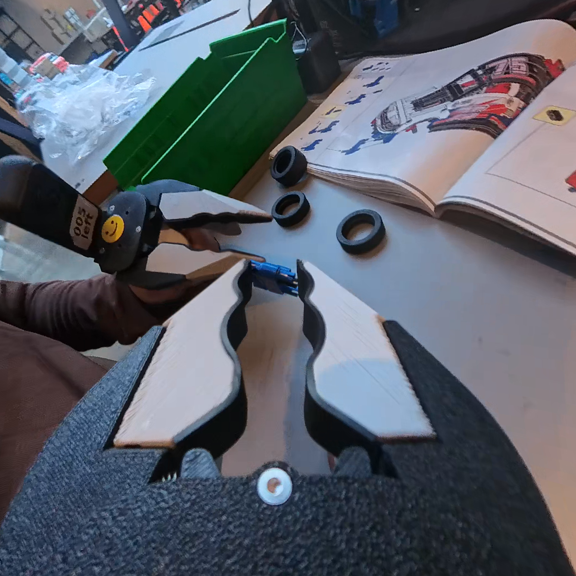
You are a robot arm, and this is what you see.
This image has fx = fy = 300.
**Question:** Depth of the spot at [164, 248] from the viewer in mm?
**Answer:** Roughly 245mm.

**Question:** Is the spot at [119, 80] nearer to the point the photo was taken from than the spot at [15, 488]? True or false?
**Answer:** false

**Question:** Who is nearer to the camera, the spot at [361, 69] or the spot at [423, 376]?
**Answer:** The spot at [423, 376] sits closer.

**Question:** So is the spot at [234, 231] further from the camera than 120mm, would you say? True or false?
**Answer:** true

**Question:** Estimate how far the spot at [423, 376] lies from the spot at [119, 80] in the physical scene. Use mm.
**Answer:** Just about 878mm.

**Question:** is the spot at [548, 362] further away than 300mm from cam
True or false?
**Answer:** false

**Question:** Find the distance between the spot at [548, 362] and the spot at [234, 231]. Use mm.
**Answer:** Just about 246mm.

